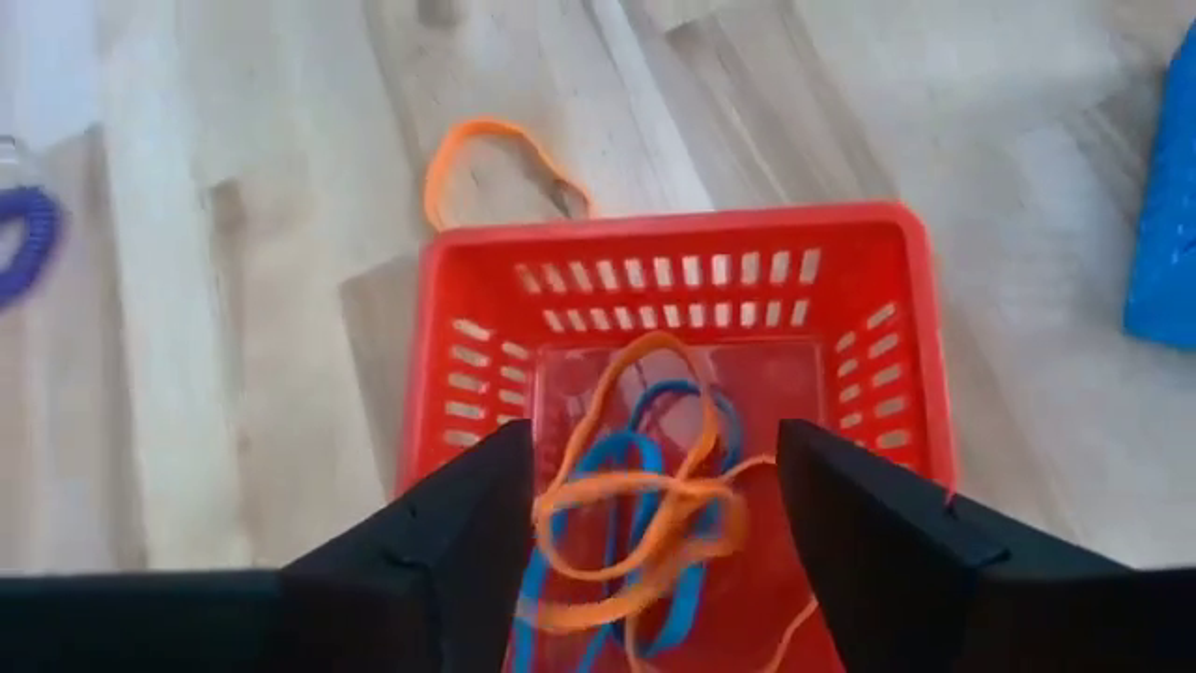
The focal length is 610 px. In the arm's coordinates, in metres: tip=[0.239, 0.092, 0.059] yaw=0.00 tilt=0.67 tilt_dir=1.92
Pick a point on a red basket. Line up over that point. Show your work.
Red basket: at (675, 236)
Spot straight below the gripper: (701, 457)
Offset right in the picture ≈ 0.000 m
Offset up in the picture ≈ 0.045 m
Picture right, in the arm's axes = (cos(yaw), sin(yaw)) = (cos(0.00), sin(0.00)) = (1.000, 0.000)
Picture up, in the arm's axes = (-sin(yaw), cos(yaw)) = (0.000, 1.000)
Move = offset right · picture right + offset up · picture up = 0.000 · (1.000, 0.000) + 0.045 · (0.000, 1.000) = (0.000, 0.045) m
New position = tip + move = (0.239, 0.092) + (0.000, 0.045) = (0.239, 0.137) m
Length of the move = √(0.000² + 0.045²) = 0.045 m
Lined up before moving (within 0.02 m)? 0.045 ≥ 0.02, so no
